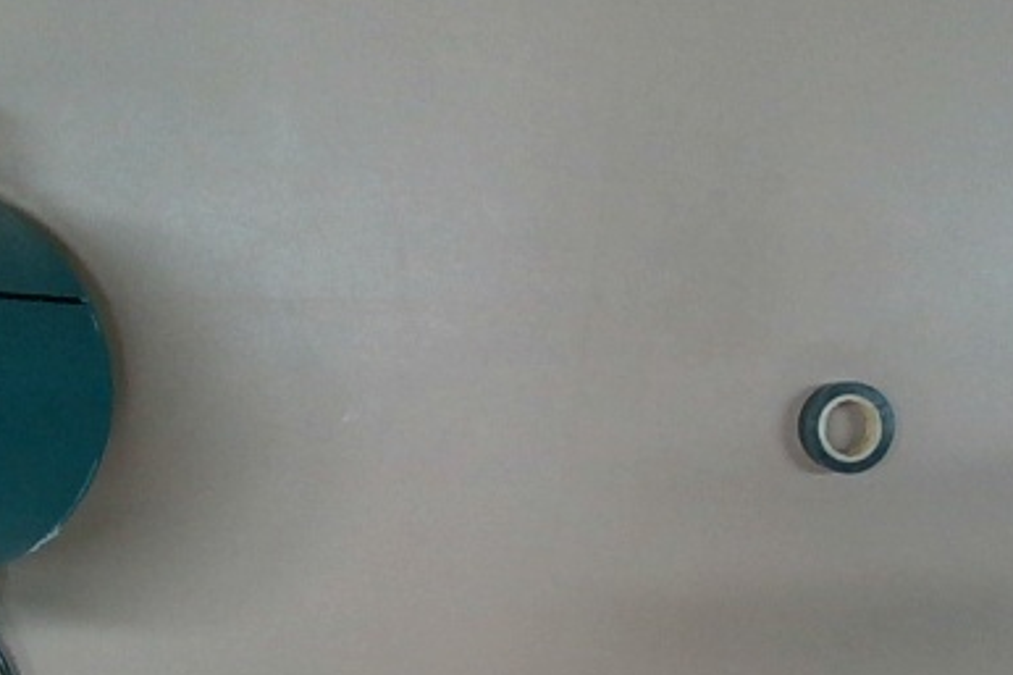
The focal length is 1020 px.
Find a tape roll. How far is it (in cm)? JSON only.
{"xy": [846, 403], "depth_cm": 59.9}
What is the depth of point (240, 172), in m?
0.584
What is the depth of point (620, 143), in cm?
58.2
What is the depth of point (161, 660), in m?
0.623
